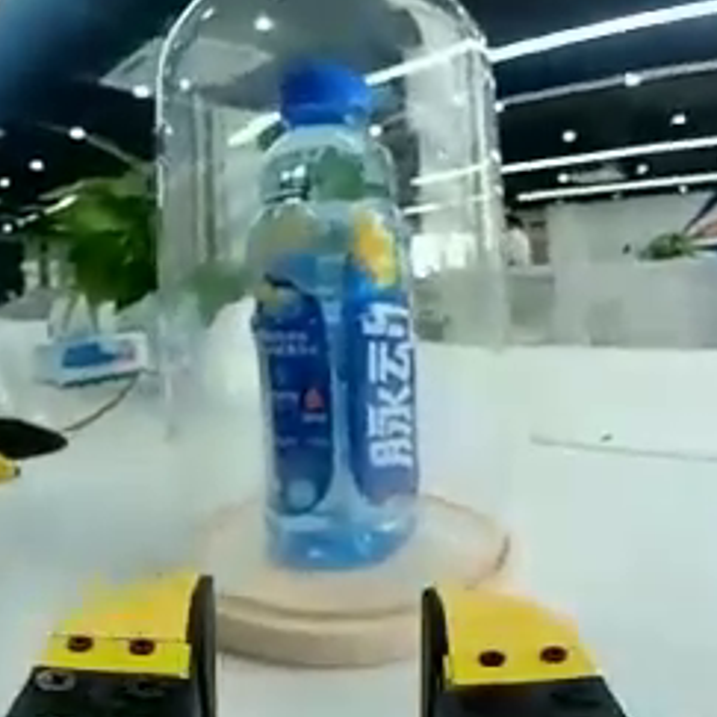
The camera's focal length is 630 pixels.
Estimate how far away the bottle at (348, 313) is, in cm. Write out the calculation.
Physical span ≈ 6.2 cm
Endpoints: (256, 321), (412, 309)
Span in the image = √((412 - 256)² + (321 - 309)²) = 156 px
Distance from the camera = focal length × physical span / span in the image = 630 × 6.2 / 156 = 25.0 cm
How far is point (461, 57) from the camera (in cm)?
23.9
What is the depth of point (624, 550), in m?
0.26
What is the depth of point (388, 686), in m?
0.18
